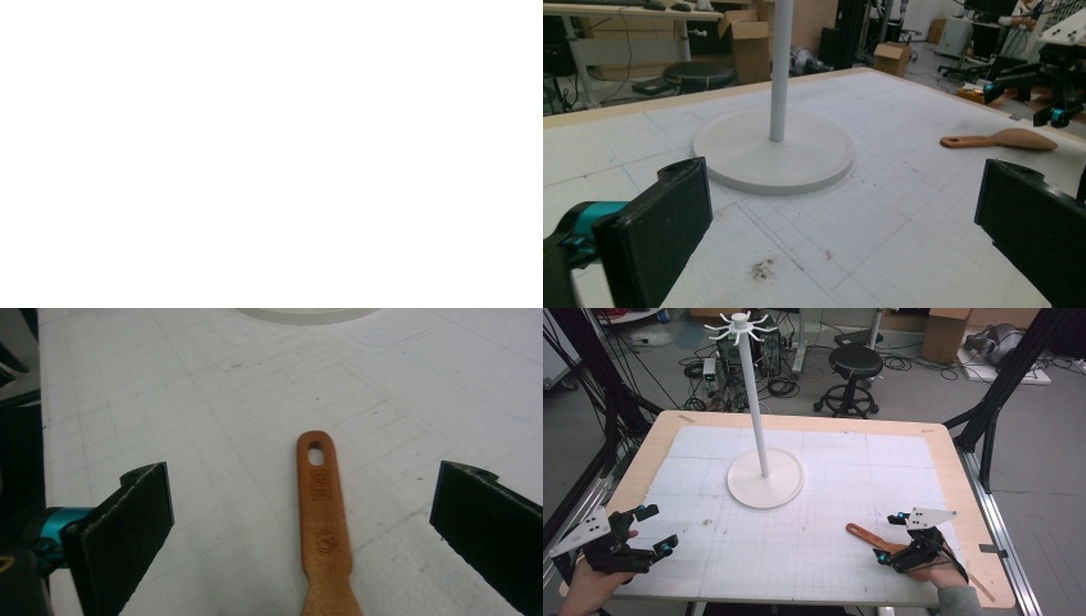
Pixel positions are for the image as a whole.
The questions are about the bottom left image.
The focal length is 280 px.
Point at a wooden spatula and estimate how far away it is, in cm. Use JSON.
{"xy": [323, 527], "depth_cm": 14.6}
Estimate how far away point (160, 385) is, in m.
0.24
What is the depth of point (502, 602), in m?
0.12
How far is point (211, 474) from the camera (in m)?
0.18
